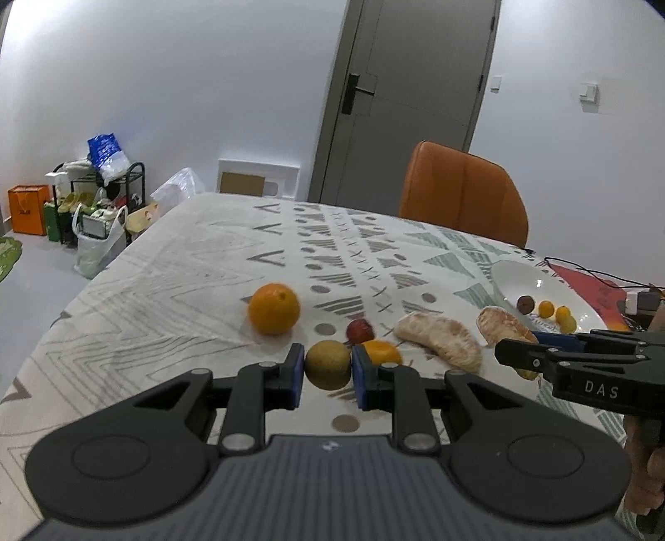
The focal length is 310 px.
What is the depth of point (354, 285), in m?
0.319
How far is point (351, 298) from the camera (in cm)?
29.7
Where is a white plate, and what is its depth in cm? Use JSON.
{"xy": [513, 279], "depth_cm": 38.4}
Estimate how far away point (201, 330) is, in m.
0.226
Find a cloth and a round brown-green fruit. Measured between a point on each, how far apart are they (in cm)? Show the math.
Cloth: pixel (165, 312), depth ≈ 23.2 cm
Round brown-green fruit: pixel (328, 357), depth ≈ 13.3 cm
Offset in the image plane ≈ 13.7 cm
Depth offset = 23.2 − 13.3 = 9.9 cm
Total distance = √(offset in the image plane² + depth offset²) = √(13.7² + 9.9²) = 16.9 cm
